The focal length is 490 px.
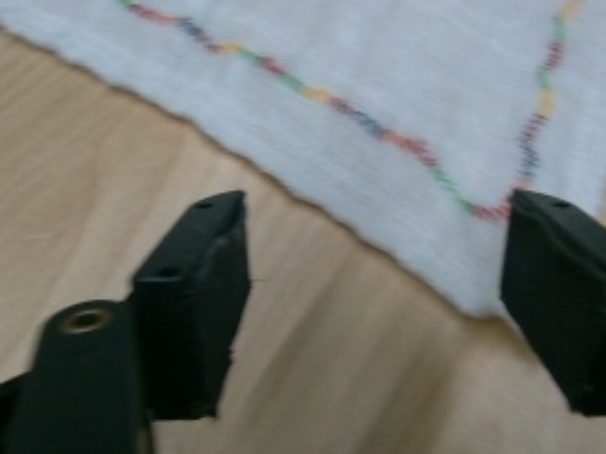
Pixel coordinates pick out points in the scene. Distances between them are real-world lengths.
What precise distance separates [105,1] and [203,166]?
8.2 centimetres

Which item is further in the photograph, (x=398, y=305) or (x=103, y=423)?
(x=398, y=305)

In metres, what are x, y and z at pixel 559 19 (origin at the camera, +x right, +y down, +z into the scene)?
(0.093, -0.076, 0.173)

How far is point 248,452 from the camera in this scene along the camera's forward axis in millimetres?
111

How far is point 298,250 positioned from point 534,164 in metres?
0.076

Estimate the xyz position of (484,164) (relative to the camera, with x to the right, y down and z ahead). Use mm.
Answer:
(55, -19, 145)

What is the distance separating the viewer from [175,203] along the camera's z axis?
0.142 m

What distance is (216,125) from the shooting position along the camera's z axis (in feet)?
0.506

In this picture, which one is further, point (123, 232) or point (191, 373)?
point (123, 232)

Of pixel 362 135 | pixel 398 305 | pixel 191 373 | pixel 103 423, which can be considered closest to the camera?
pixel 103 423

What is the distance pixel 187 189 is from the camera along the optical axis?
14.4cm

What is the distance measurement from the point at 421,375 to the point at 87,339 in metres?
0.078

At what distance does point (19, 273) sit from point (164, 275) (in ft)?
0.258

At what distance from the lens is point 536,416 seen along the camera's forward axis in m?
0.111

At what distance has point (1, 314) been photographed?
0.423 feet

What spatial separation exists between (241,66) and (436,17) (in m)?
0.072

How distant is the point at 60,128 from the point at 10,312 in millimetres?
58

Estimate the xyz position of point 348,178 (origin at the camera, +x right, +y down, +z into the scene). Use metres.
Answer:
(0.013, -0.014, 0.144)

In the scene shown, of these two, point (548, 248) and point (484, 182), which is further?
point (484, 182)

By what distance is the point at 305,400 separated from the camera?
0.116 meters

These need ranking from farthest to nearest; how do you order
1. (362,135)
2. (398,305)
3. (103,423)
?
(362,135)
(398,305)
(103,423)

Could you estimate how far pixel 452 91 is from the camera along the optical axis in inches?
6.23

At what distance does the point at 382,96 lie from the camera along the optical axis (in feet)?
0.519
